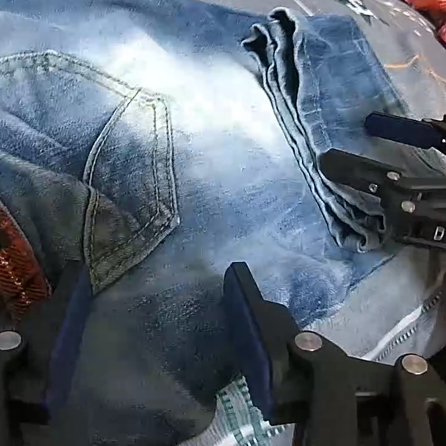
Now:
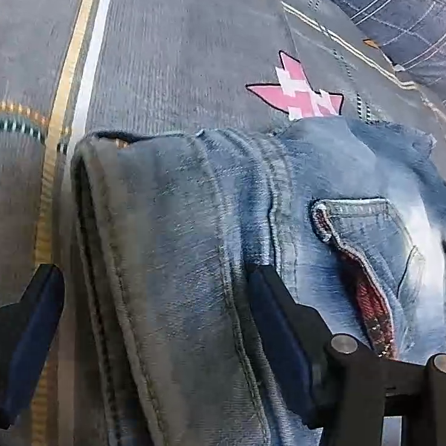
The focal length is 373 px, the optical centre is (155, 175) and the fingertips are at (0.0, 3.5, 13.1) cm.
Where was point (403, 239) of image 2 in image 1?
[97, 85]
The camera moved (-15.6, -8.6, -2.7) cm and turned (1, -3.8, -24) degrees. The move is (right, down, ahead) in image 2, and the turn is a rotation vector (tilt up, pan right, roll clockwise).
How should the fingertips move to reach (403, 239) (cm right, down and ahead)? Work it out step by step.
In image 1: (97, 85)
Lens distortion: too large to triangulate
Depth by eye ≈ 19.3 cm
Right of the camera ≈ 15.6 cm
Down from the camera ≈ 4.0 cm
Offset = (right, down, depth) − fingertips = (15.6, 4.0, 19.3) − (0.0, 3.5, 13.1) = (15.6, 0.5, 6.2) cm
If I closed now, would that point be between the fingertips? no
